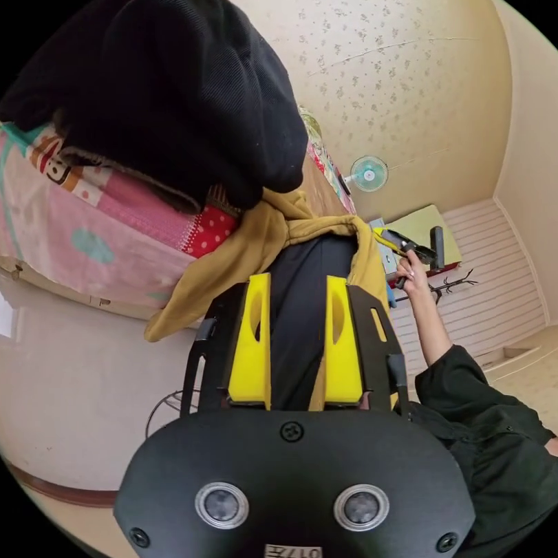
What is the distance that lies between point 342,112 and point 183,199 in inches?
88.41

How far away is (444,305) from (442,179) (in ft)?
7.021

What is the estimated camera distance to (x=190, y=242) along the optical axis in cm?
28.8

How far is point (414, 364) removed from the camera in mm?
2685

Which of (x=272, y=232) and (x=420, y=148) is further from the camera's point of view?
(x=420, y=148)

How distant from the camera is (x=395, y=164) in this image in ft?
6.828

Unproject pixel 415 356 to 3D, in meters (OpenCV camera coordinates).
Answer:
(2.383, 1.392, 2.718)

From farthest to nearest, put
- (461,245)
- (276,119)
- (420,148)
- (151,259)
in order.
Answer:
(461,245) → (420,148) → (151,259) → (276,119)

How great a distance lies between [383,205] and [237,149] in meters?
3.410

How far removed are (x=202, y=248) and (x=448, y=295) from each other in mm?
3796

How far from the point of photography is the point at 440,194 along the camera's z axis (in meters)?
2.427

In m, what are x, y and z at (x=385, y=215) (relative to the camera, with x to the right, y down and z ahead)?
(1.911, -1.165, 3.061)

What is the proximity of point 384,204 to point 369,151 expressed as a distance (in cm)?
114.0

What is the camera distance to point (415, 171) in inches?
83.88

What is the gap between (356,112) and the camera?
59.51 inches

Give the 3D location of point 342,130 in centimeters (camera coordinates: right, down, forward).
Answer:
(67.9, -169.8, 174.1)

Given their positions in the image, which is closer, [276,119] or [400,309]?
[276,119]

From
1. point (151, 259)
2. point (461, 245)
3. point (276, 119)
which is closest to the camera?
point (276, 119)

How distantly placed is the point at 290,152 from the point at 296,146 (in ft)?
0.048

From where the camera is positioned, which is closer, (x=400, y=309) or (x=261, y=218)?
(x=261, y=218)

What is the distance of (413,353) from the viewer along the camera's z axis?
2.755 m

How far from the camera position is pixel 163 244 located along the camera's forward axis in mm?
255

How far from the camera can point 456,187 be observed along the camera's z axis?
2.197 meters
